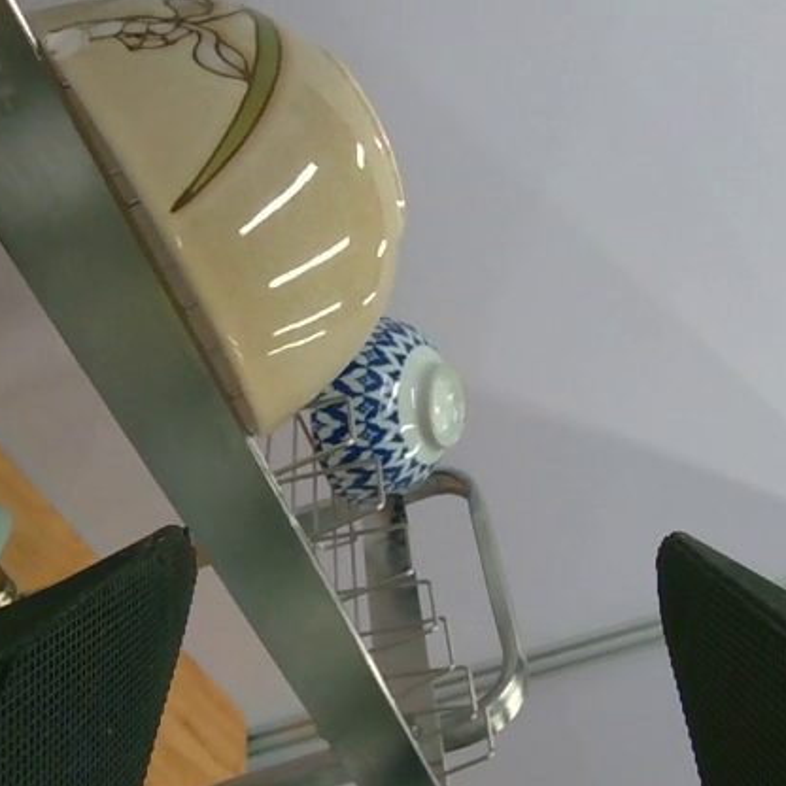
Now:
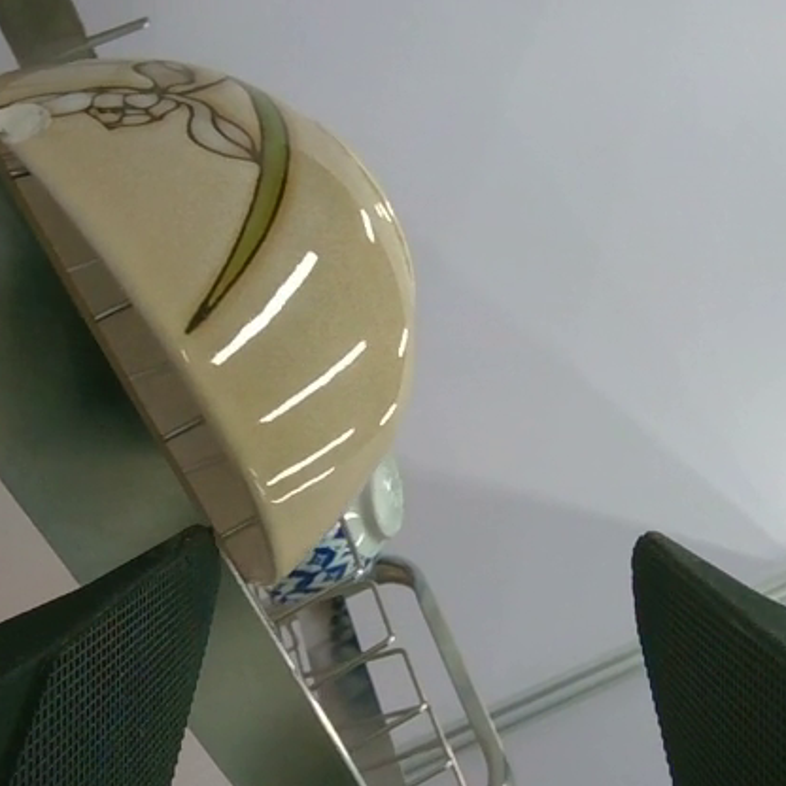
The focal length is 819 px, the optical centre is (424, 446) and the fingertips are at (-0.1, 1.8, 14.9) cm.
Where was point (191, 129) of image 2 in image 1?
[196, 52]
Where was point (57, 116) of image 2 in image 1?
[94, 39]
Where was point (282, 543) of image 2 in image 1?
[256, 396]
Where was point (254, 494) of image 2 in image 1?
[231, 348]
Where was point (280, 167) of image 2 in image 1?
[267, 85]
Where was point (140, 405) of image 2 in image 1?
[161, 276]
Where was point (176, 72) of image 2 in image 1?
[198, 5]
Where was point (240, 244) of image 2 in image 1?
[223, 146]
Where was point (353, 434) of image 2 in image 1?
[339, 308]
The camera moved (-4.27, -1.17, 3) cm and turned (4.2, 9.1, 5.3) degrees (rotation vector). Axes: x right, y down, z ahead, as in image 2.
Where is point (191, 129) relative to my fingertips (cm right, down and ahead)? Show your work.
Same point in image 1: (196, 52)
Lens distortion: small
Without the rotation = (196, 52) rotated by (-4.2, -9.1, -5.3) degrees = (23, 131)
Parallax in x = 23 - 191 = -168 px
Pixels from centre = 23 - 424 = -401 px
Depth = (focal length * move right - pixels from centre * move ahead) / parallax = (819 * (-4.27) - (-401) * 3) / (-168) = (-3497.13 - (-1203)) / (-168) = -2294.13 / (-168) = 13.7 cm
Right of the camera = (x - centre x) * depth / focal length = (191 - 424) * 13.7 / 819 = -3.9 cm
Down from the camera = (y - centre y) * depth / focal length = (129 - 446) * 13.7 / 819 = -5.3 cm
Offset = (right, down, depth) - fingertips = (-3.9, -5.3, 13.7) - (-0.1, 1.8, 14.9) = (-3.8, -7.1, -1.2) cm
Between the fingers? no
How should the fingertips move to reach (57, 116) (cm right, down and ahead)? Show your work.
Same point in image 1: (94, 39)
Lens distortion: small
Without the rotation = (94, 39) rotated by (-4.2, -9.1, -5.3) degrees = (-91, 120)
Parallax in x = -91 - 57 = -148 px
Pixels from centre = -91 - 424 = -515 px
Depth = (focal length * move right - pixels from centre * move ahead) / parallax = (819 * (-4.27) - (-515) * 3) / (-148) = (-3497.13 - (-1545)) / (-148) = -1952.13 / (-148) = 13.2 cm
Right of the camera = (x - centre x) * depth / focal length = (57 - 424) * 13.2 / 819 = -5.9 cm
Down from the camera = (y - centre y) * depth / focal length = (116 - 446) * 13.2 / 819 = -5.3 cm
Offset = (right, down, depth) - fingertips = (-5.9, -5.3, 13.2) - (-0.1, 1.8, 14.9) = (-5.8, -7.1, -1.7) cm
Between the fingers? no
